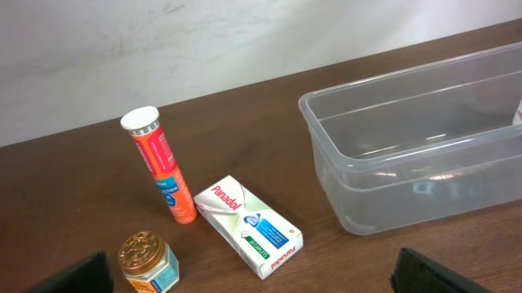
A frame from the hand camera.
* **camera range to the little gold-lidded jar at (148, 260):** 24.3 centimeters.
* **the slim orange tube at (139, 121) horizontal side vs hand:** Left.
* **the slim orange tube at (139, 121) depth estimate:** 25.5 centimeters.
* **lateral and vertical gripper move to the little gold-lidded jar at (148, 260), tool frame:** 8.9 centimeters to the left; 10.8 centimeters down.
